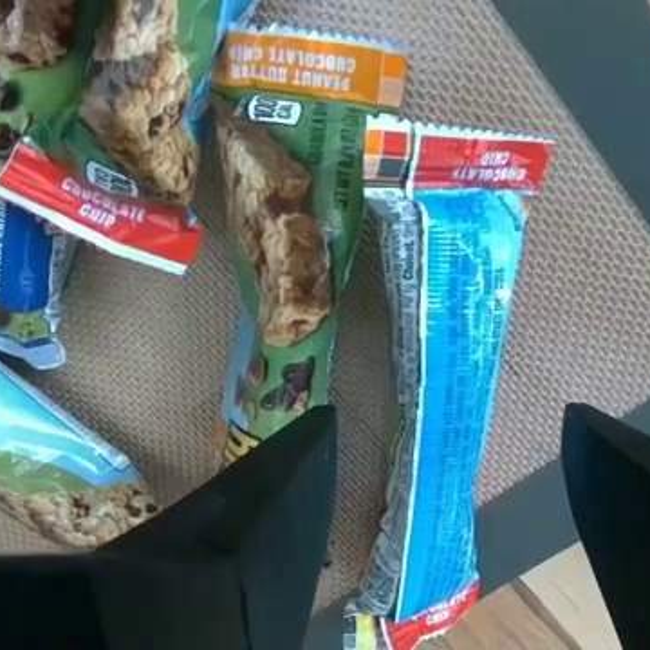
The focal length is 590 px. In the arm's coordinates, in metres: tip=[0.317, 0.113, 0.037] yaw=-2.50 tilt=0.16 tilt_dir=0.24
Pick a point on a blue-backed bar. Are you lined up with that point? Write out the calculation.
Blue-backed bar: pixel (443, 363)
Going straight down, the gripper lands at: (451, 400)
Error right in the image ≈ -0.002 m
Error up in the image ≈ 0.008 m
Image right, in the arm's axes = (cos(yaw), sin(yaw)) = (cos(-2.50), sin(-2.50)) = (-0.801, -0.598)
Image up, in the arm's axes = (-sin(yaw), cos(yaw)) = (0.598, -0.801)
Move = error right · image right + error up · image up = -0.002 · (-0.801, -0.598) + 0.008 · (0.598, -0.801) = (0.006, -0.005) m
New position = tip + move = (0.317, 0.113) + (0.006, -0.005) = (0.323, 0.108) m
Distance to move = √(0.006² + (-0.005)²) = 0.008 m
Lined up (within 0.02 m)? 0.008 < 0.02, so yes
